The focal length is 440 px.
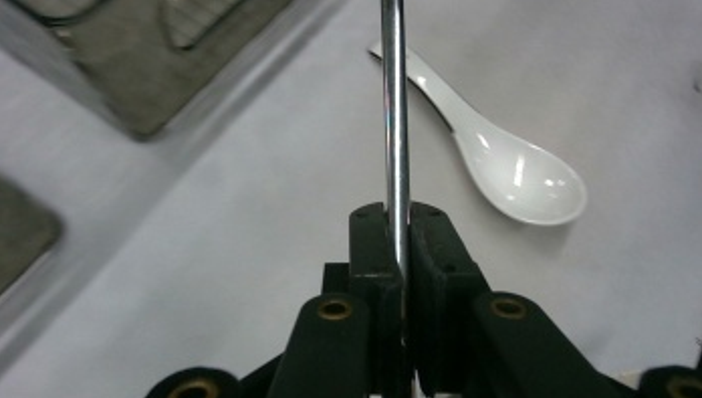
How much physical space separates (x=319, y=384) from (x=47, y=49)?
0.17 metres

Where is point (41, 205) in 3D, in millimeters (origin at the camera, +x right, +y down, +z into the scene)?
(-136, 3, 194)

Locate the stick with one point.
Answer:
[394,118]

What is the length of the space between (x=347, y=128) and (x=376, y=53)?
0.05 metres

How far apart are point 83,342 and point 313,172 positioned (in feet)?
0.39

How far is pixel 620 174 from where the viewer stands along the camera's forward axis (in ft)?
0.74

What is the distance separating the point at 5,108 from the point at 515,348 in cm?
24.9

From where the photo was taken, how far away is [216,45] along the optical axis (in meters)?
0.21

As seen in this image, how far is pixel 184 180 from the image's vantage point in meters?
0.20

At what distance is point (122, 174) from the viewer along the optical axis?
203 millimetres

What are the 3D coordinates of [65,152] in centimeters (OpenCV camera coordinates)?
(-13.2, -2.1, 20.5)

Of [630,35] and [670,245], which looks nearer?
[670,245]

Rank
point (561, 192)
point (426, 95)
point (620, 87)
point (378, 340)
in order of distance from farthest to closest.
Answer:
point (620, 87), point (426, 95), point (561, 192), point (378, 340)

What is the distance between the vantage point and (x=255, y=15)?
22.4cm

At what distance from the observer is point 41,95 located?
0.705 ft

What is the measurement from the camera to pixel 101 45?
0.510 ft

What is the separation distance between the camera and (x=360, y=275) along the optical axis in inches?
3.16

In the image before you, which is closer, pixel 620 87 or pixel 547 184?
pixel 547 184
